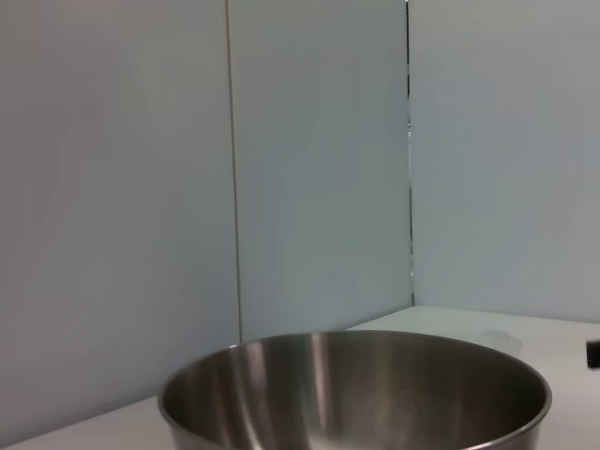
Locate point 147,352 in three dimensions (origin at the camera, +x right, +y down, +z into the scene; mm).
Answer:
(-145, 124, 571)

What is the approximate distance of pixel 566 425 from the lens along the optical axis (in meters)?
0.451

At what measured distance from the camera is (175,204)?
23.40 inches

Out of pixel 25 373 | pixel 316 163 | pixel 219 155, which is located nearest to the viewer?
pixel 25 373

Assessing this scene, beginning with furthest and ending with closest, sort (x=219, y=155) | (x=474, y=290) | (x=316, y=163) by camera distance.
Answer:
(x=474, y=290)
(x=316, y=163)
(x=219, y=155)

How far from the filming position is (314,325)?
770 millimetres

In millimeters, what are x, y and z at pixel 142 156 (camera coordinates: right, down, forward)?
(-148, -70, 564)

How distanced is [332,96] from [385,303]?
334mm

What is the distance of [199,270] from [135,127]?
165 millimetres

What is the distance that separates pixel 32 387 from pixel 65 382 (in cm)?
2.9

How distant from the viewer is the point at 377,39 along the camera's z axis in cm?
87.5

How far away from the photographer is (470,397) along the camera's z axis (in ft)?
1.251

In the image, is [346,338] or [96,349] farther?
[96,349]

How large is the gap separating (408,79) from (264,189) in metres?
0.388

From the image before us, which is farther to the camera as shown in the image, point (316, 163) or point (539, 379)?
point (316, 163)

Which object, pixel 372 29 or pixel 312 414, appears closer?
pixel 312 414

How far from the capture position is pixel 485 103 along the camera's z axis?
85.7 centimetres

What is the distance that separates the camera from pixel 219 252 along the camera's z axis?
2.104 ft

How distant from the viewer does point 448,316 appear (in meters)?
0.852

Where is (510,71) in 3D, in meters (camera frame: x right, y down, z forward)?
(0.311, -0.224, 0.828)

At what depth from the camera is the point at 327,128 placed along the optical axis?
0.787 m

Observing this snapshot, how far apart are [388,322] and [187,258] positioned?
0.352 metres

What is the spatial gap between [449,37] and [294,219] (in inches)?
15.85
